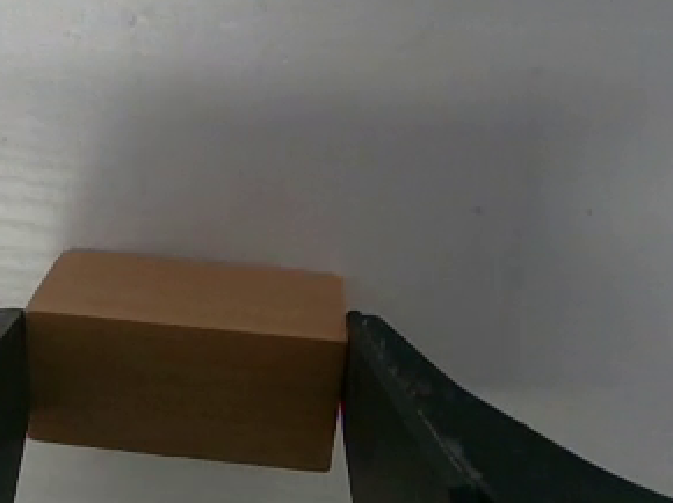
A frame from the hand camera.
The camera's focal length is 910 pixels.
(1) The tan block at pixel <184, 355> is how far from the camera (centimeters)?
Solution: about 13.7 cm
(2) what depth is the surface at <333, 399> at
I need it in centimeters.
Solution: about 14.1 cm
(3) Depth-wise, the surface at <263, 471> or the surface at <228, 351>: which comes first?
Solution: the surface at <228, 351>
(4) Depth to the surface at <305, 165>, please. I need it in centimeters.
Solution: about 15.2 cm
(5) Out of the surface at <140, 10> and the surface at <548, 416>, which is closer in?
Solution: the surface at <140, 10>
